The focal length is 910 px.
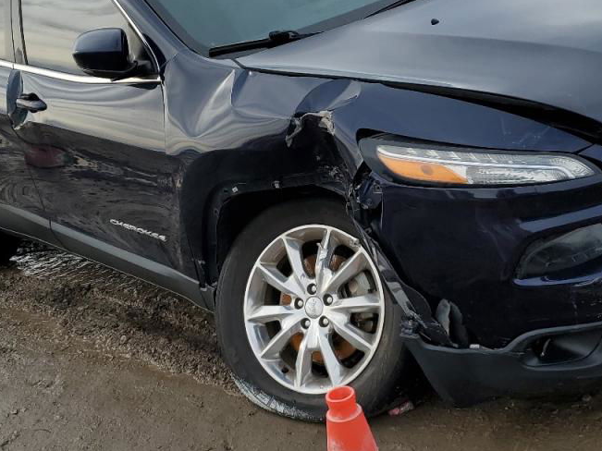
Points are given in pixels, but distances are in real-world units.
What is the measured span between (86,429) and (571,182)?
2.07m

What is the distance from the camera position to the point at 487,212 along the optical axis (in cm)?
235

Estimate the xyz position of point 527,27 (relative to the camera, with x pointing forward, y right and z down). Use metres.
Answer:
(2.82, 0.72, -0.63)

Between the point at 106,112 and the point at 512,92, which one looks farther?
the point at 106,112

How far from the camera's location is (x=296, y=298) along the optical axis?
3.00 metres

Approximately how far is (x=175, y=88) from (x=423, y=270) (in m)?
1.15

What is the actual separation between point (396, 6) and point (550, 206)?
4.27ft

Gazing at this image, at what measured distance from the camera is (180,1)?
3.30 meters

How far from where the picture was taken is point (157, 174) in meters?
3.23

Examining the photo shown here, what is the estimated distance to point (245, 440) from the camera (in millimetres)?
3147

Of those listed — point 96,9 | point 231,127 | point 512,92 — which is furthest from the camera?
point 96,9

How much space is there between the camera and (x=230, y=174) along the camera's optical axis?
2.92 m

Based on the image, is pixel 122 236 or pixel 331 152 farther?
pixel 122 236

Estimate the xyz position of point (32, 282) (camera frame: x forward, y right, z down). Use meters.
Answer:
(5.08, -1.47, 0.31)

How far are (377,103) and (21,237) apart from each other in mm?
2740

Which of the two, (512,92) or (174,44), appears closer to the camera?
(512,92)

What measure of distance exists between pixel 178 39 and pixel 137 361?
4.72 ft

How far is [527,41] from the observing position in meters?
2.70

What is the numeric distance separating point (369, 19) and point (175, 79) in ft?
2.34

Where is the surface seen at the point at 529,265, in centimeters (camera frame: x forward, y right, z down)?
(237, 59, 10)

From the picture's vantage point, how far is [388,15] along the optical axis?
3191mm

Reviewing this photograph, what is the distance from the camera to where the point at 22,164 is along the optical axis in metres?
4.07

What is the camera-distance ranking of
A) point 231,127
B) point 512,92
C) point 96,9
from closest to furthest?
point 512,92
point 231,127
point 96,9
